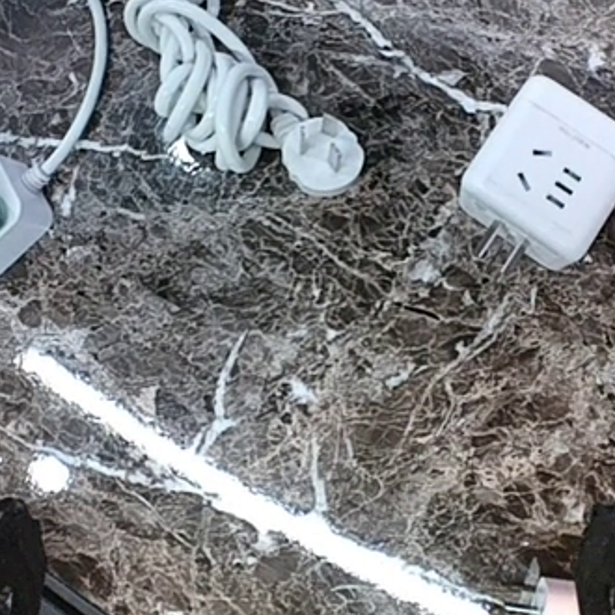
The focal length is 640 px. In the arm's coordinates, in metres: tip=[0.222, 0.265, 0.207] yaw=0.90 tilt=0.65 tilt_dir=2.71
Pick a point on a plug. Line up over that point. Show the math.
Plug: at (545, 183)
Going straight down, the gripper lands at: (391, 410)
Gap right in the image ≈ 0.064 m
Gap up in the image ≈ 0.089 m
Image right, in the arm's axes = (cos(yaw), sin(yaw)) = (cos(0.90), sin(0.90)) = (0.622, 0.783)
Image up, in the arm's axes = (-sin(yaw), cos(yaw)) = (-0.783, 0.622)
Move = gap right * image right + gap up * image up = 0.064 * (0.622, 0.783) + 0.089 * (-0.783, 0.622) = (-0.030, 0.105) m
New position = tip + move = (0.222, 0.265) + (-0.030, 0.105) = (0.192, 0.370) m
Distance to move = sqrt((-0.030)^2 + 0.105^2) = 0.109 m
Lined up before moving (within 0.02 m)? 0.109 >= 0.02, so no
